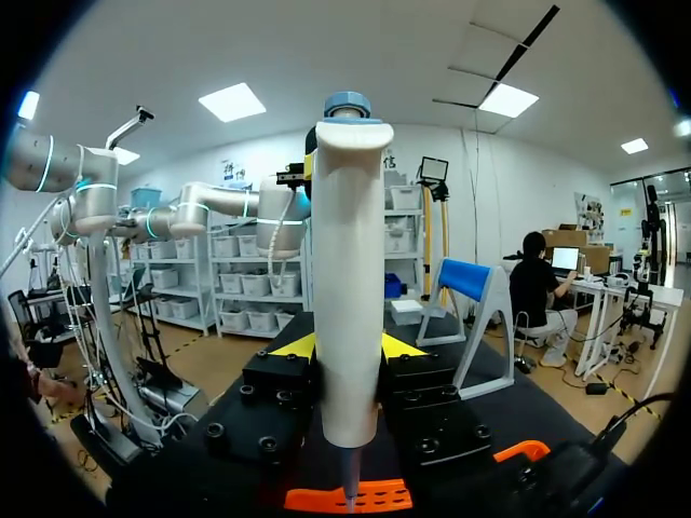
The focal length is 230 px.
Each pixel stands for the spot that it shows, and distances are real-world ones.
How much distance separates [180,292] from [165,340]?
684mm

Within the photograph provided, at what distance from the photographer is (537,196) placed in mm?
2535

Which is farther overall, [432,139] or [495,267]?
[432,139]

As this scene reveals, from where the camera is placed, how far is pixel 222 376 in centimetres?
152.0

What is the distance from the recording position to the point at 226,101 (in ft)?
5.724

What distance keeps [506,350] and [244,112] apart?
9.530 feet

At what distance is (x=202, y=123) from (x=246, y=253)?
70.68 inches

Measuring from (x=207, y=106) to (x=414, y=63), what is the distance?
83.18 inches

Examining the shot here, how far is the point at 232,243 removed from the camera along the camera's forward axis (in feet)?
7.451

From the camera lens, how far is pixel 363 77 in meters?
1.698

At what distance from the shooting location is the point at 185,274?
9.249 ft

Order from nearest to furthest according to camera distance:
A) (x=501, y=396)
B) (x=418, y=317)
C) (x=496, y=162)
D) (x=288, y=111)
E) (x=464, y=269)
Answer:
(x=501, y=396) < (x=464, y=269) < (x=418, y=317) < (x=288, y=111) < (x=496, y=162)

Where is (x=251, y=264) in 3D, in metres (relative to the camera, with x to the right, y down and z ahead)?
(-1.279, 0.167, 2.751)

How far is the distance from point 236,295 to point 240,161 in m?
1.833

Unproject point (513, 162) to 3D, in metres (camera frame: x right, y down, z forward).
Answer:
(2.418, -1.327, 2.544)

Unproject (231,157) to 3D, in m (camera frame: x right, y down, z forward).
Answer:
(-1.702, -1.366, 2.757)

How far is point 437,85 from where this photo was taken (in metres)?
1.730

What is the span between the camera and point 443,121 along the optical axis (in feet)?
8.080

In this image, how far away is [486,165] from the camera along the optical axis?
2.577m

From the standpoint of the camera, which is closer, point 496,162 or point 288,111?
point 288,111

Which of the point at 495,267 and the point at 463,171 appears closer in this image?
the point at 495,267

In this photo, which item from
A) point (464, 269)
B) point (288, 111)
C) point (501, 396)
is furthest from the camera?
point (288, 111)

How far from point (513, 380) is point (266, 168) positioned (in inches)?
123.09
